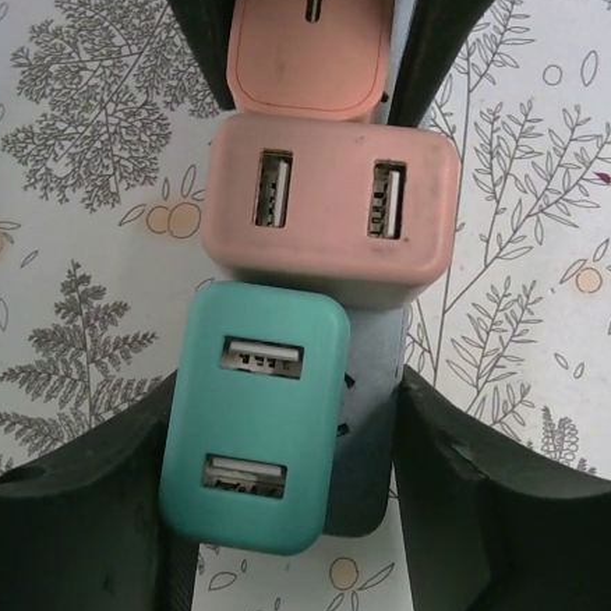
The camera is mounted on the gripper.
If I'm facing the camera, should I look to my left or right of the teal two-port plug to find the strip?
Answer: Left.
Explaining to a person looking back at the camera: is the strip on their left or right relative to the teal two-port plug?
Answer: Left.
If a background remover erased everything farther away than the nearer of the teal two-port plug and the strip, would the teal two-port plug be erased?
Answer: No.
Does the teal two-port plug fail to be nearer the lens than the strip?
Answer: No.
